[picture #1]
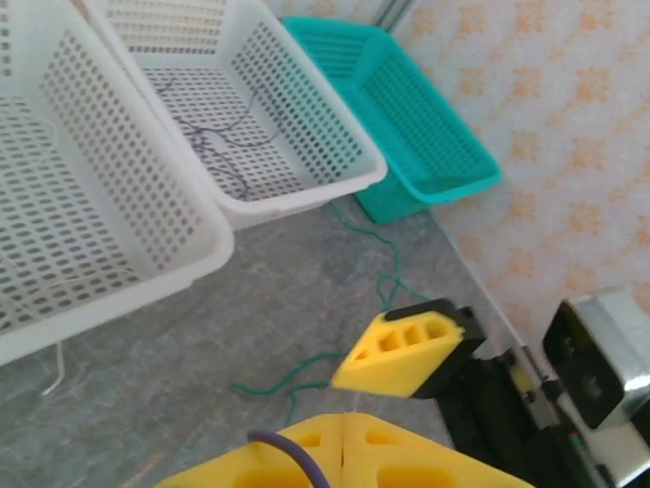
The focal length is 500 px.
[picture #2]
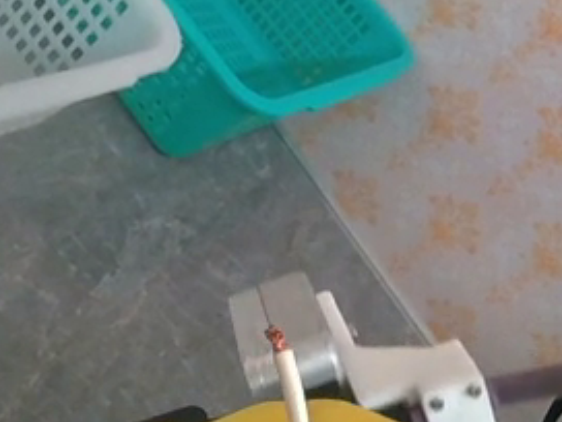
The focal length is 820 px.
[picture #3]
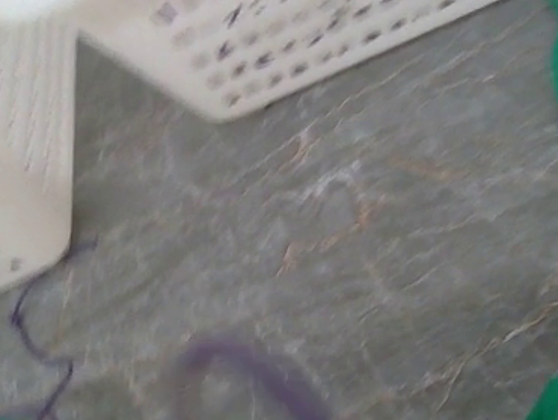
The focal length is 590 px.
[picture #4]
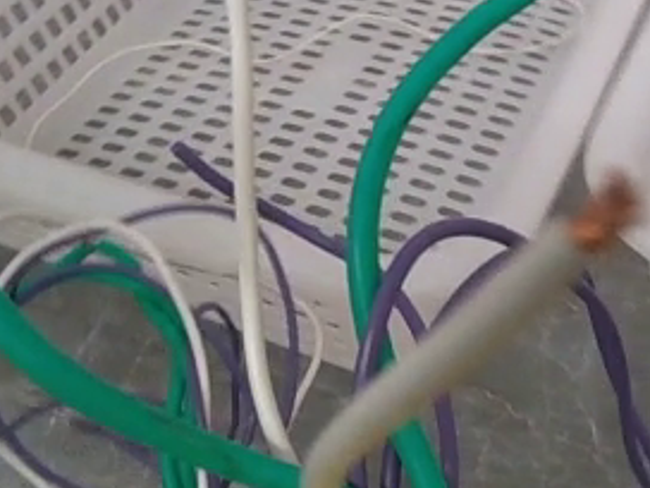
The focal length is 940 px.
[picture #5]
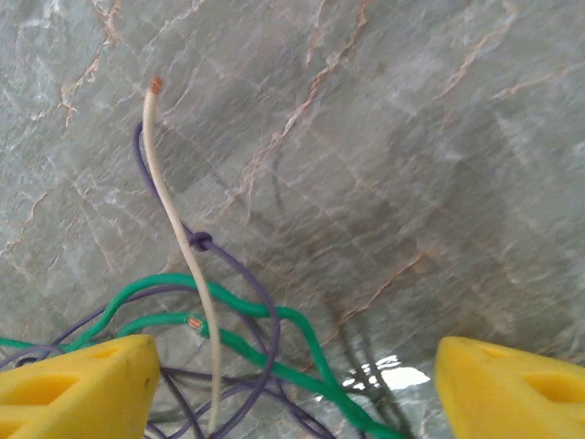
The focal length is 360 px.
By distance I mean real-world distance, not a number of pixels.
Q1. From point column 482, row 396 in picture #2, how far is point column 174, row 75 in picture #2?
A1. around 14.6 in

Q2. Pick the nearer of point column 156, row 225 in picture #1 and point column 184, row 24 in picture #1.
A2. point column 156, row 225 in picture #1

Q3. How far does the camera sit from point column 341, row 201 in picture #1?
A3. around 27.8 in

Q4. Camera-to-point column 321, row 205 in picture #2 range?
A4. around 25.6 in

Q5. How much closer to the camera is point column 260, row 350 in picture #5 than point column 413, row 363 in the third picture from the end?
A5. 2.7 in

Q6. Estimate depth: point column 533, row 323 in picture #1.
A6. around 31.6 in

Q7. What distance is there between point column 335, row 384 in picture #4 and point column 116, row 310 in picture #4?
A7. around 3.5 in

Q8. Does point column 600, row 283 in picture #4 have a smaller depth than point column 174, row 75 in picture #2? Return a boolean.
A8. true

